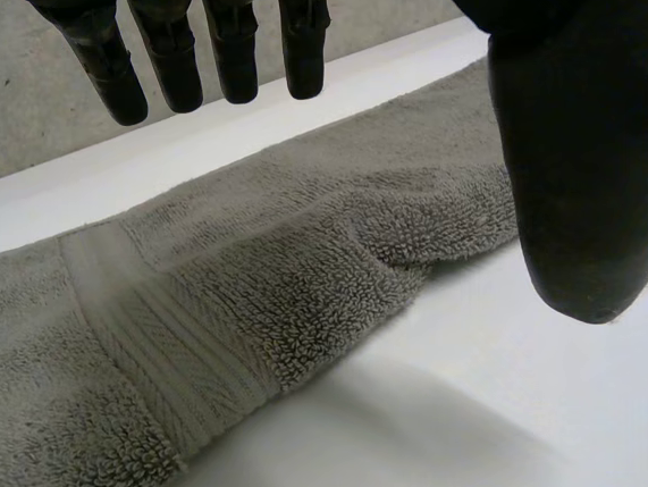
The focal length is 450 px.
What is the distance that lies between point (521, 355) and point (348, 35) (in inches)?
29.33

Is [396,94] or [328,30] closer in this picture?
[396,94]

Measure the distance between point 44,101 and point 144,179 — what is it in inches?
10.00

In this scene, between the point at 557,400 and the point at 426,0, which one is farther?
the point at 426,0

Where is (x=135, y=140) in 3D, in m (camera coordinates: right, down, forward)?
(-0.241, -0.132, 0.562)

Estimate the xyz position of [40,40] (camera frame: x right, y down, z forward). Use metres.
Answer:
(-0.342, -0.245, 0.523)

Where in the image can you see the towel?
(236, 292)

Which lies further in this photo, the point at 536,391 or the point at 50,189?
the point at 50,189

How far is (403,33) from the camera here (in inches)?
34.12

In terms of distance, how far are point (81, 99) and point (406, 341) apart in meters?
0.567

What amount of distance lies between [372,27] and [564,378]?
0.795 meters

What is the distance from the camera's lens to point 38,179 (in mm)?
497

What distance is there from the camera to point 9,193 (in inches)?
18.47

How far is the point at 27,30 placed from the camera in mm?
513

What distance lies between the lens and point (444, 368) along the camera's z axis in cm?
17.2

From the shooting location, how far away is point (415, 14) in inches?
34.31

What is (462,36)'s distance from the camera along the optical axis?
0.700m

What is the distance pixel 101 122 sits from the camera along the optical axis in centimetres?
59.1
